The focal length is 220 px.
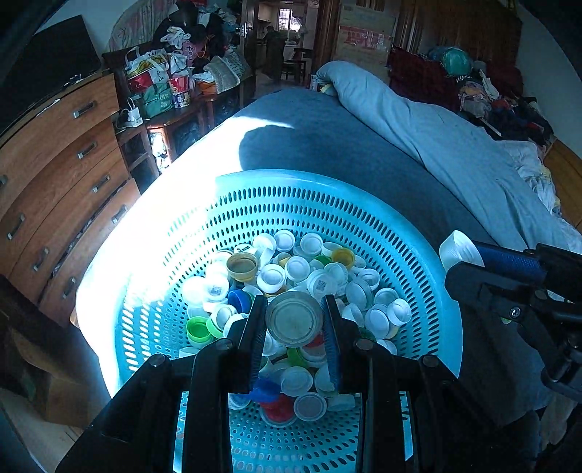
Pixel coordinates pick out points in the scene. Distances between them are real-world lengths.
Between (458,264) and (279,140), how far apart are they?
0.58m

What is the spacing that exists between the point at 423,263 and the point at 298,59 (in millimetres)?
4404

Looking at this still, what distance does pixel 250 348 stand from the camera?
78 millimetres

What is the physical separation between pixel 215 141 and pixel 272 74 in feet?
11.61

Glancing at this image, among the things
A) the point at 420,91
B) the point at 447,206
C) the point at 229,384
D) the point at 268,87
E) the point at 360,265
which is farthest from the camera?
the point at 268,87

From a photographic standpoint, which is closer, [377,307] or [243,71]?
[377,307]

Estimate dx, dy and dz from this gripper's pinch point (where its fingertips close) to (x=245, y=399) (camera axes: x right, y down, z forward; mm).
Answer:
(-44, 116, 48)

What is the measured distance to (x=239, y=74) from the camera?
1328mm

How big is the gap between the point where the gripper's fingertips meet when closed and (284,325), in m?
0.03

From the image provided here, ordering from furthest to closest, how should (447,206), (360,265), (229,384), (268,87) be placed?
(268,87) > (447,206) > (360,265) > (229,384)

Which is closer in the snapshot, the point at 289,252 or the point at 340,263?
the point at 340,263

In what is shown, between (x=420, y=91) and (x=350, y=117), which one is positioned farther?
(x=420, y=91)

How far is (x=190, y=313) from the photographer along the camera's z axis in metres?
0.24

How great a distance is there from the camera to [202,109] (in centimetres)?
112.6

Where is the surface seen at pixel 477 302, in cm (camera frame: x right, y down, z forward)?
(8.3, 2.5, 7.2)

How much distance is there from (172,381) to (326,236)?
27.5 centimetres

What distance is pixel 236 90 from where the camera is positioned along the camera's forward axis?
4.822ft

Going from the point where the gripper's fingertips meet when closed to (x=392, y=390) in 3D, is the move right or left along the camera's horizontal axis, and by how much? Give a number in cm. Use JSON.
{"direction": "right", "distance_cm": 3.1}

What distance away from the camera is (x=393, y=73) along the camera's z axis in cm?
105.6

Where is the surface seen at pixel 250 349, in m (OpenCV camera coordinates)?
(-0.015, 0.040, 0.078)

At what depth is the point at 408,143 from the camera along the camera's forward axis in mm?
638

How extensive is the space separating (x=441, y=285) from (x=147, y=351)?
0.30m

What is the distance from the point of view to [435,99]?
104.5 centimetres

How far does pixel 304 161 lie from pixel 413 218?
286 millimetres

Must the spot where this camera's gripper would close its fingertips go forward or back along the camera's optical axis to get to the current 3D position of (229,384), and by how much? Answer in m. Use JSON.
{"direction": "back", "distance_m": 0.066}

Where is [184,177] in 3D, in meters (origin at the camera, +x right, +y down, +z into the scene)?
(-0.230, -0.149, 0.430)

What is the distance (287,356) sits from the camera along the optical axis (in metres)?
0.20
